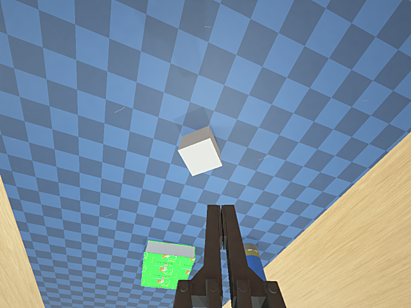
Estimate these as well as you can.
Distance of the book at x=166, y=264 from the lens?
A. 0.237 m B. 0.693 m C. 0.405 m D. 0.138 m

C. 0.405 m

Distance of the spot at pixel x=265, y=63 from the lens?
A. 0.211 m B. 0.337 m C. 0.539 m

A. 0.211 m

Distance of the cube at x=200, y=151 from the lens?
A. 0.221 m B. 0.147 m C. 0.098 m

A. 0.221 m

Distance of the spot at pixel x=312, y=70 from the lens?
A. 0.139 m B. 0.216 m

B. 0.216 m

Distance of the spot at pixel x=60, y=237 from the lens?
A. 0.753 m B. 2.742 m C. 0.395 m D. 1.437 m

C. 0.395 m

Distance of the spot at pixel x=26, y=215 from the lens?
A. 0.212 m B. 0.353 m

B. 0.353 m

